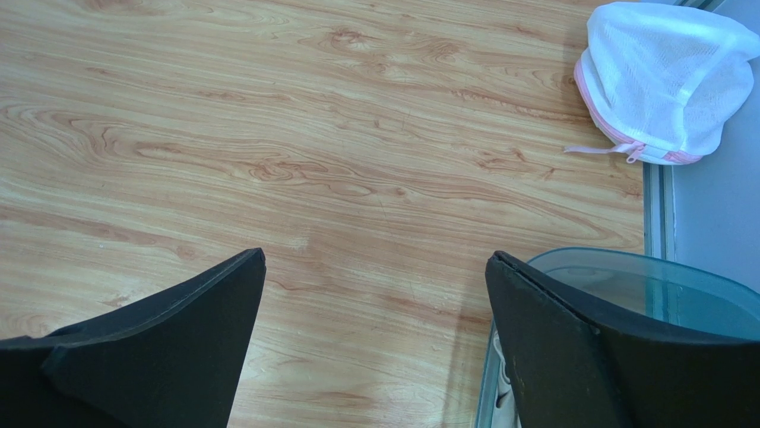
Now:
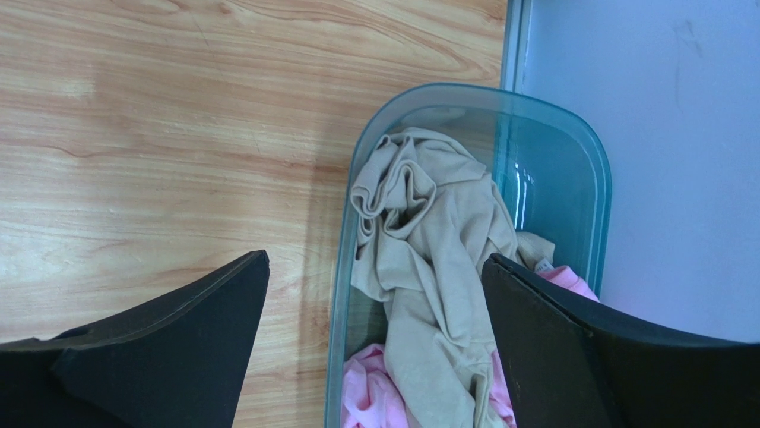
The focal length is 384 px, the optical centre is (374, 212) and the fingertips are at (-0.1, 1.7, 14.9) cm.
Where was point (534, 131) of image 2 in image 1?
[698, 302]
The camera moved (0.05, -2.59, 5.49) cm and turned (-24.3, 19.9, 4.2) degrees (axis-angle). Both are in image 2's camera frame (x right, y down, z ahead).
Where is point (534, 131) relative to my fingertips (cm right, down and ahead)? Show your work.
Same point in image 1: (698, 302)
Lens distortion: small, but the shift is too small to rely on once the turn is undone
Depth ~ 35.2 cm
Right of the camera = (x - centre x) * depth / focal length = (534 - 374) * 35.2 / 384 = 14.7 cm
Down from the camera = (y - centre y) * depth / focal length = (131 - 212) * 35.2 / 384 = -7.4 cm
Offset = (right, down, depth) - fingertips = (14.7, -7.4, 35.2) - (-0.1, 1.7, 14.9) = (14.8, -9.1, 20.3) cm
If I closed now, would that point be between the fingertips? no
